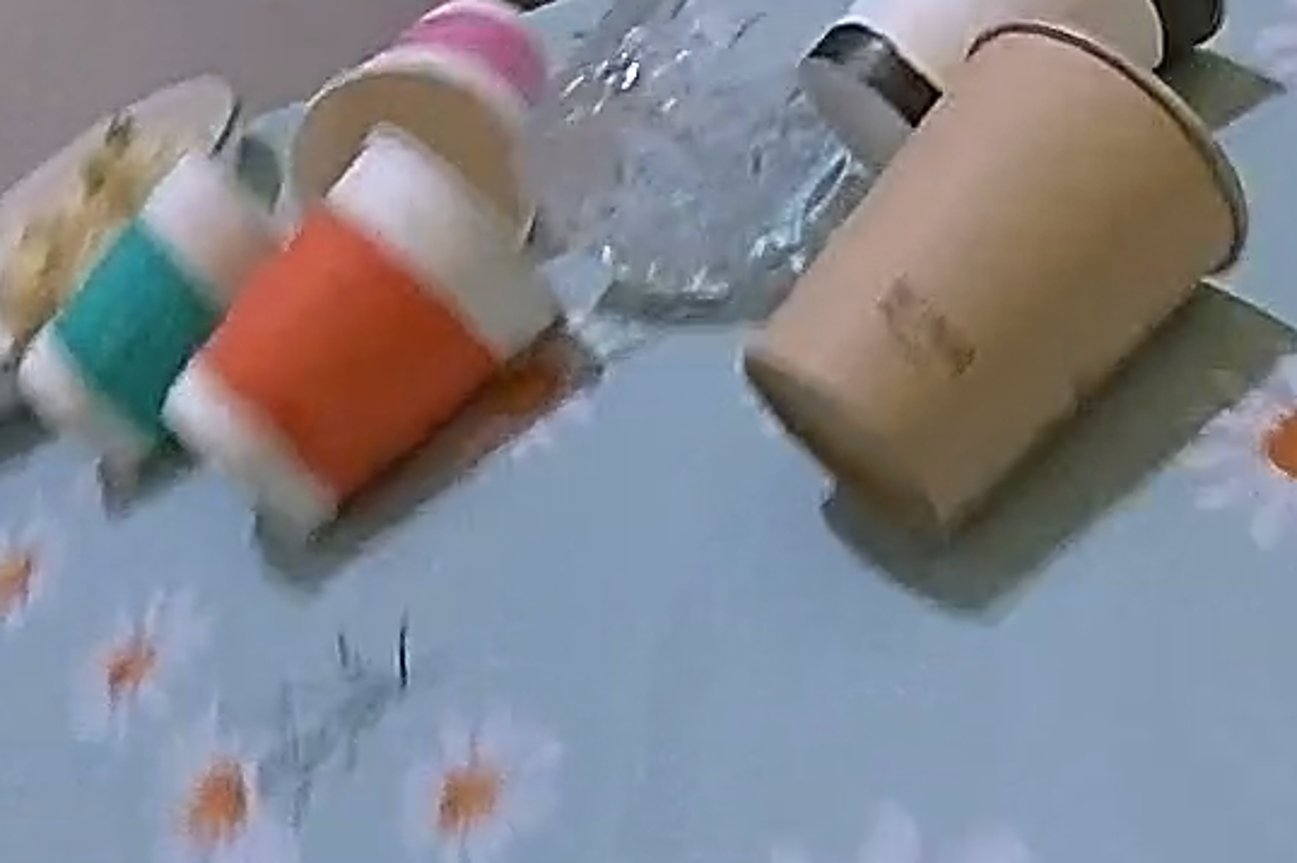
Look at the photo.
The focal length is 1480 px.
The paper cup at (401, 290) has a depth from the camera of 14 inches.
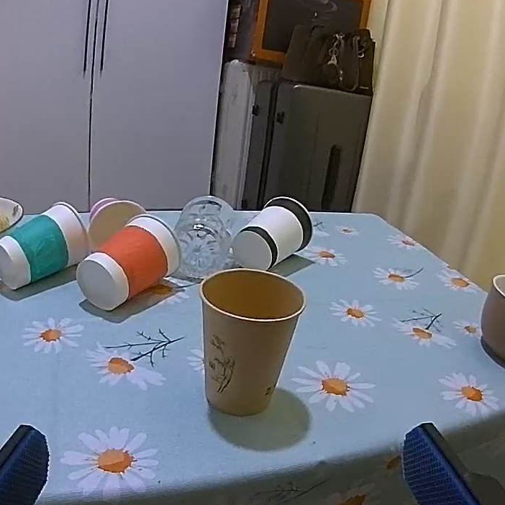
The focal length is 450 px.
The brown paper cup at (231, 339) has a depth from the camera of 11 inches.
